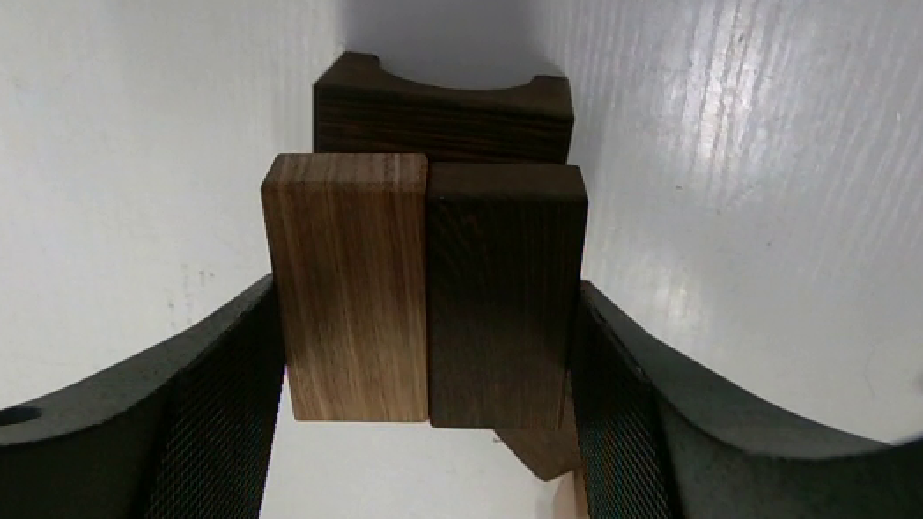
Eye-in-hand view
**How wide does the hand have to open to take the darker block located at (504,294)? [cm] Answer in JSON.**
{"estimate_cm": 2.9}

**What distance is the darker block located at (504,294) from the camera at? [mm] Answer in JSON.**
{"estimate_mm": 135}

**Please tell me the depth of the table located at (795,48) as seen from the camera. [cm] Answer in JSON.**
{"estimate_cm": 16.7}

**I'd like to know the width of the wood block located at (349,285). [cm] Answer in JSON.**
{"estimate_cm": 2.9}

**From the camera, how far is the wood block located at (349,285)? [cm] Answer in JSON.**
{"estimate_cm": 13.5}

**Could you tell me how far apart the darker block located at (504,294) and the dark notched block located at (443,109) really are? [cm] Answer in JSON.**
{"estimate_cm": 4.4}

